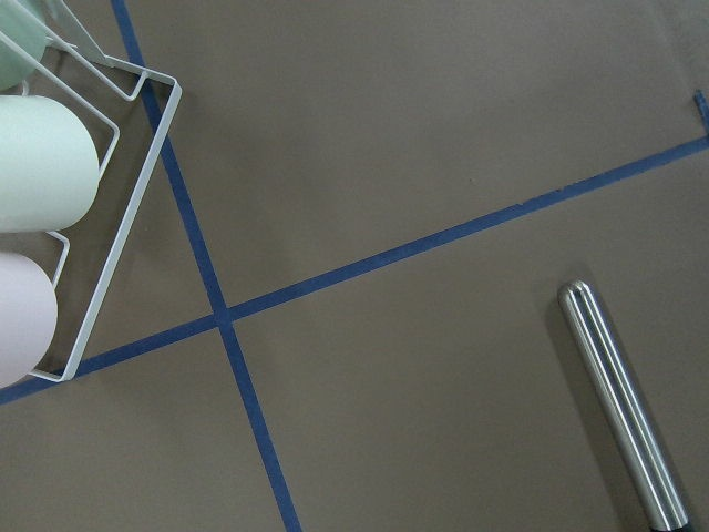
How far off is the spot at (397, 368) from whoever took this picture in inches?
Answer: 14.4 in
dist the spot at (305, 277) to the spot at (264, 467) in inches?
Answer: 5.3 in
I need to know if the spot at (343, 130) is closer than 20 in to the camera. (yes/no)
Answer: Yes
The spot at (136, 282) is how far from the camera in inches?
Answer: 14.5 in
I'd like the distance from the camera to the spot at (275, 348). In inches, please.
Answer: 14.4 in
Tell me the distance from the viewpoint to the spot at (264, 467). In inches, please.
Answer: 14.0 in
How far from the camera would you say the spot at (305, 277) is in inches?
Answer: 14.7 in
